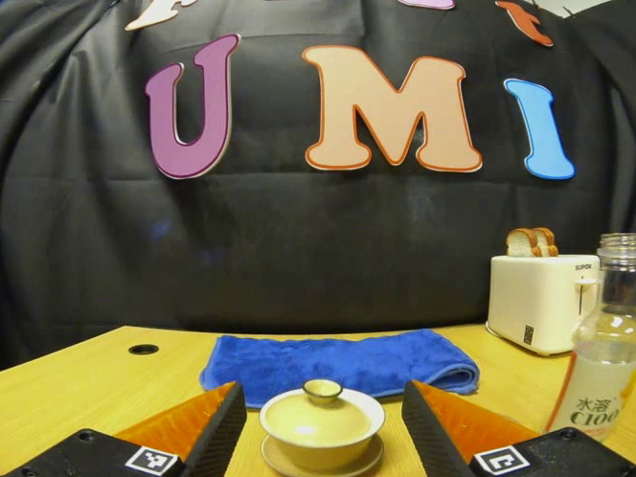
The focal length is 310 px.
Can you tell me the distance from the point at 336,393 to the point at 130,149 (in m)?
0.66

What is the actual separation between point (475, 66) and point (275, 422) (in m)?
0.80

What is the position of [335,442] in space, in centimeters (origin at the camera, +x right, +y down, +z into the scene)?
(1.0, 13.6, 14.3)

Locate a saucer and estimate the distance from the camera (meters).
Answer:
(322, 471), 0.150 meters

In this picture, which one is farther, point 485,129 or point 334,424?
point 485,129

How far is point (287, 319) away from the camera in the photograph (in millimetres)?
557

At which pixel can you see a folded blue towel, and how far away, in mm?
(340, 365), 328 mm

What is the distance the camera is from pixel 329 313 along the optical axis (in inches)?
21.73

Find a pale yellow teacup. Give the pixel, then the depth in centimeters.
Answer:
(322, 429), 15.4 centimeters

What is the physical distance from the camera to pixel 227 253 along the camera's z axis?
55.2 cm

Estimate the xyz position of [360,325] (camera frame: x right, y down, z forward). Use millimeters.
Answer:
(80, 185, 551)

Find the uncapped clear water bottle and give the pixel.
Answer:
(608,365)

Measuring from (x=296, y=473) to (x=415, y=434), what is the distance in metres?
0.11

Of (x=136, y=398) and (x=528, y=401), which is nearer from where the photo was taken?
(x=528, y=401)

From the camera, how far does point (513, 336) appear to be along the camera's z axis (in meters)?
0.40

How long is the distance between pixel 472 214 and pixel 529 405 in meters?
0.41

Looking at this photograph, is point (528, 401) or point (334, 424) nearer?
point (334, 424)

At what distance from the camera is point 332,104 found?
51.1 cm

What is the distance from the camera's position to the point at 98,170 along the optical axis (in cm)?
54.9

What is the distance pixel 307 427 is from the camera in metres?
0.16

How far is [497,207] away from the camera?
0.53 meters
